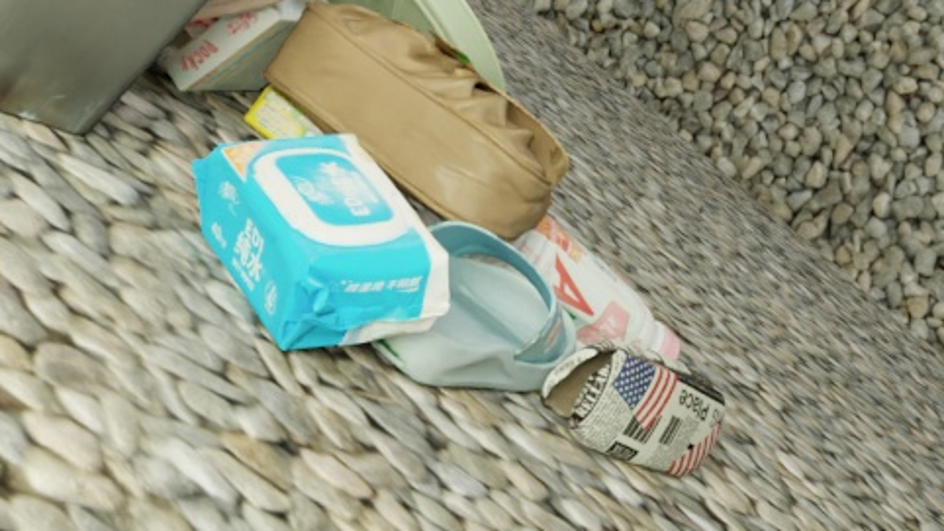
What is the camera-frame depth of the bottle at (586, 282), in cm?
127.2
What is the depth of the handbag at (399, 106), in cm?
117.1
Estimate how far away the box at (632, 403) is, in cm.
110.9
